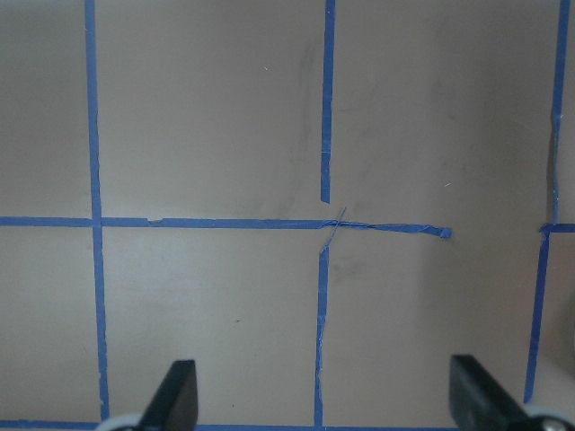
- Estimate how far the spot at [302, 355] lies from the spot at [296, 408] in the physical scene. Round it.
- 6 cm
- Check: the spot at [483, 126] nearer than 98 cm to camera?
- Yes
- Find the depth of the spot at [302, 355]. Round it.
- 47 cm
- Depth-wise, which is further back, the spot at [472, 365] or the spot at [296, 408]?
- The spot at [296, 408]
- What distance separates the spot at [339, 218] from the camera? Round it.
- 45 cm
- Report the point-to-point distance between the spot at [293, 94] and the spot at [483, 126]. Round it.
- 20 cm
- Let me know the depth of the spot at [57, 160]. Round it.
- 44 cm
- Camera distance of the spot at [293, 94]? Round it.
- 43 cm
